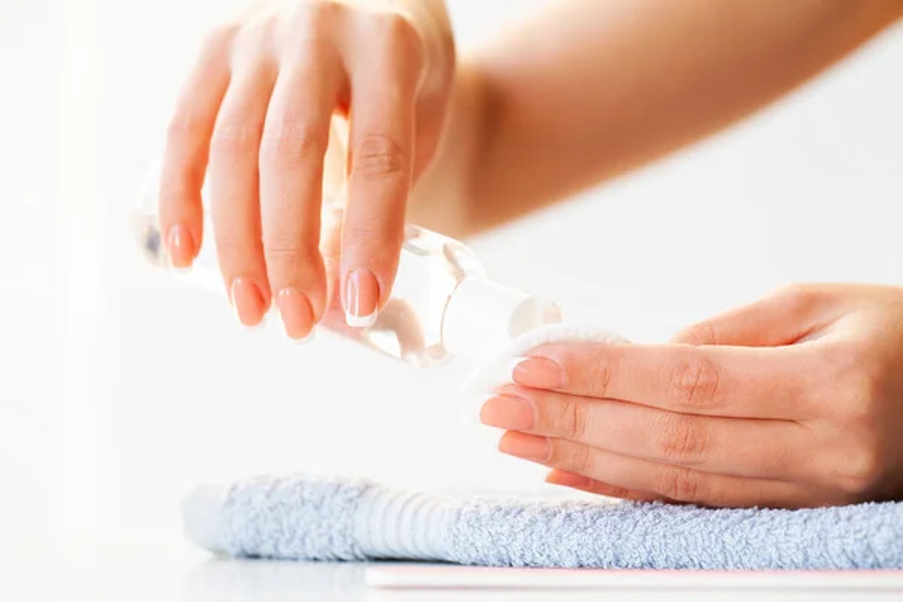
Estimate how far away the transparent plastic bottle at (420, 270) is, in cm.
84.6
